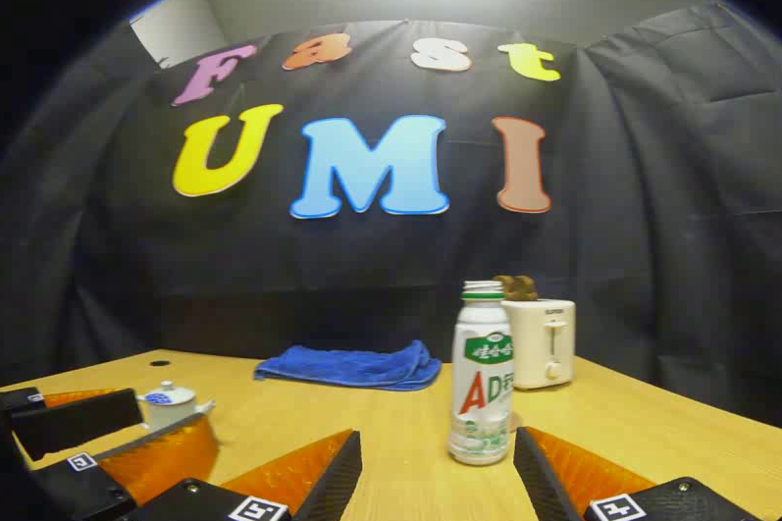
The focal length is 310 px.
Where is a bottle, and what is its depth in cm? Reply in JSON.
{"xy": [481, 357], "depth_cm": 25.5}
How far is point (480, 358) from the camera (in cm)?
25.5
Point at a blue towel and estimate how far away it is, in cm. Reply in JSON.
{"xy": [363, 369], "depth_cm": 52.5}
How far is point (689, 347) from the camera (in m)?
0.562
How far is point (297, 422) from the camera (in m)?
0.344
